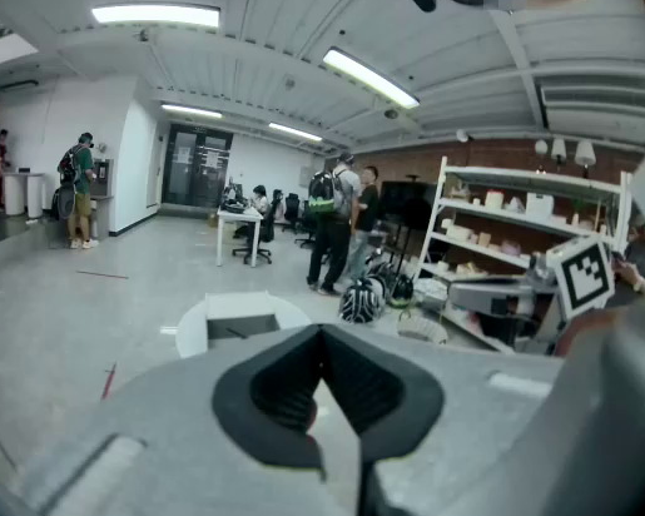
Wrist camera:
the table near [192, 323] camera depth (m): 0.62
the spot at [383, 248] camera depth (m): 3.74
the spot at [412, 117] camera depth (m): 2.74
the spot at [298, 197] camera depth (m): 5.80
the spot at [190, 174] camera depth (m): 4.47
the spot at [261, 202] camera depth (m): 3.82
